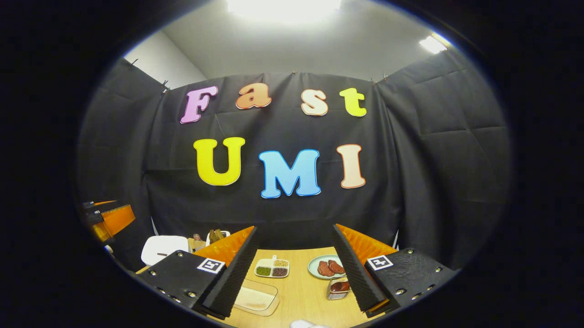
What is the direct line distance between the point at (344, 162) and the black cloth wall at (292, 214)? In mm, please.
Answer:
Close to 481 millimetres.
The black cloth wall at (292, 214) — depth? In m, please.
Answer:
I'd say 0.821 metres.
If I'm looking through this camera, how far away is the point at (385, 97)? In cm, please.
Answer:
Roughly 92.0 centimetres from the viewpoint.
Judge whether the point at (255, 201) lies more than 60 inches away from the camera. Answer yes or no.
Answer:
No.
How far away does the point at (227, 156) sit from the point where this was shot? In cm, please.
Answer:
80.4 centimetres from the camera.
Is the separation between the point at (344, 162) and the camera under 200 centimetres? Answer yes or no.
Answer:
Yes.
